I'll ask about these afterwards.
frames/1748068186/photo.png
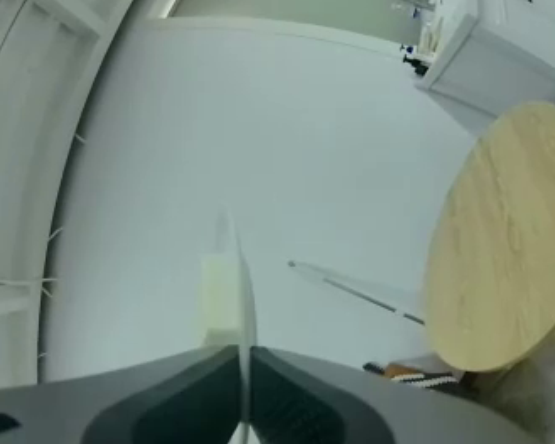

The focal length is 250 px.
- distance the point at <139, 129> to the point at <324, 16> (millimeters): 1133
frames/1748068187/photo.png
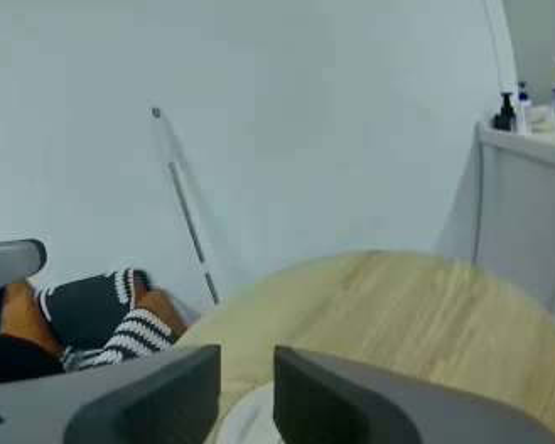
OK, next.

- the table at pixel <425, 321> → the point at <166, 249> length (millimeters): 789
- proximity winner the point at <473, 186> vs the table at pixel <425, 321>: table at pixel <425, 321>
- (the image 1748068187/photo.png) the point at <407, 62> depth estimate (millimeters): 614
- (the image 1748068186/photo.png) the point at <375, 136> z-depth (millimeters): 1023
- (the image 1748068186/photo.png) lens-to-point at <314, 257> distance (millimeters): 1069
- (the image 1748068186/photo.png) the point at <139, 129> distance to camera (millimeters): 1208
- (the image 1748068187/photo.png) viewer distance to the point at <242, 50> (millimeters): 598
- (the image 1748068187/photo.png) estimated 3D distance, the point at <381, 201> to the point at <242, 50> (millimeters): 599
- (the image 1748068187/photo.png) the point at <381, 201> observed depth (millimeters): 780
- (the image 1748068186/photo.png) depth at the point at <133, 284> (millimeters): 1214
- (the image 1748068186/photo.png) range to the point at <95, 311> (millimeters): 1267
